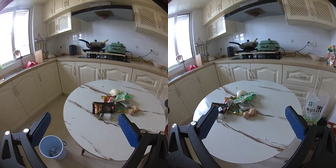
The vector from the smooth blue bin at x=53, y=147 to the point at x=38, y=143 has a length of 97 cm.
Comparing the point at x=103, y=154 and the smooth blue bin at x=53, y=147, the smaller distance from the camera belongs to the point at x=103, y=154.
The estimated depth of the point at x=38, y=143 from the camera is 6 cm.
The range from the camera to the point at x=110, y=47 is 101 cm.
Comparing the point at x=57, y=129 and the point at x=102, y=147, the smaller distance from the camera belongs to the point at x=102, y=147.
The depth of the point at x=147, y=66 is 89 cm.
